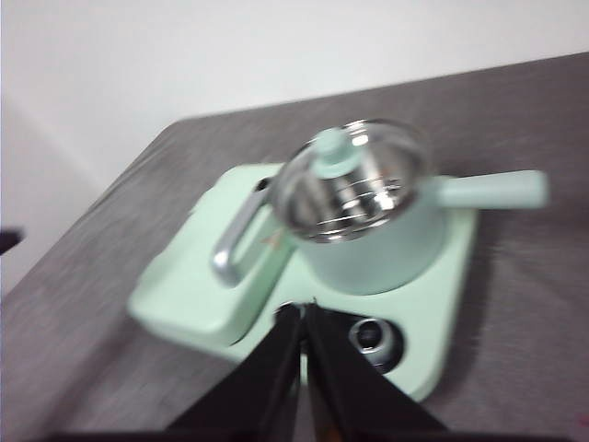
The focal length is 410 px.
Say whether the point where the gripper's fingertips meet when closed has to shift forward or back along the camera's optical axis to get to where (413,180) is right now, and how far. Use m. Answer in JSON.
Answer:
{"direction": "forward", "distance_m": 0.219}

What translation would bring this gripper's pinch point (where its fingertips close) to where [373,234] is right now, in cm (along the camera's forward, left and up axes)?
(21.2, -5.7, 1.8)

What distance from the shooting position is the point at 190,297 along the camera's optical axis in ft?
1.445

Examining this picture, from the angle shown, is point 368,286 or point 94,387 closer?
point 368,286

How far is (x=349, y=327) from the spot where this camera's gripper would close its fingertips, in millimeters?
261

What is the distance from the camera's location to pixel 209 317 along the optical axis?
16.20 inches

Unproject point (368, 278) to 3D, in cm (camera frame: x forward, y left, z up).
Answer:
(37.4, -6.0, -5.3)

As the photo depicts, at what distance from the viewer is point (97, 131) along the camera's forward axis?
4.318 ft

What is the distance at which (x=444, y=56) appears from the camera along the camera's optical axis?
0.697 meters

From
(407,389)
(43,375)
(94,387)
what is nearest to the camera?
(407,389)

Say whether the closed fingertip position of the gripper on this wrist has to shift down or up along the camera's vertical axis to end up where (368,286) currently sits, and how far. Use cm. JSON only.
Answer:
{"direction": "down", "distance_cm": 3.2}

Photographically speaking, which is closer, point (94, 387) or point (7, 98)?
point (94, 387)

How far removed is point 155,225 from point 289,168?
426 millimetres

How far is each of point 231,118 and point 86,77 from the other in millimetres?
472

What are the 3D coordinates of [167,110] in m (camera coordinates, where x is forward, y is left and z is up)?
(1.103, 0.355, 0.288)

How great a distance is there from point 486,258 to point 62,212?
1457mm

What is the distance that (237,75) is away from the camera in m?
0.916

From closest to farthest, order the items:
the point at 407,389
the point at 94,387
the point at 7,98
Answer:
the point at 407,389 → the point at 94,387 → the point at 7,98

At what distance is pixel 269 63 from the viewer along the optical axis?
2.815 ft

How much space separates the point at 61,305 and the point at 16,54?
0.870 metres

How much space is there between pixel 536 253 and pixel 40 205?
1.492m

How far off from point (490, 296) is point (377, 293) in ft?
0.367

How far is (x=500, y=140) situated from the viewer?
544mm

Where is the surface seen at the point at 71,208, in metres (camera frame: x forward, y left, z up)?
(1.484, 0.821, 0.039)

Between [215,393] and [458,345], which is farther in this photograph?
[458,345]

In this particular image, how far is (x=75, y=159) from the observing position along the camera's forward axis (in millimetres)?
1501

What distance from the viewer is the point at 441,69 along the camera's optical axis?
0.716 m
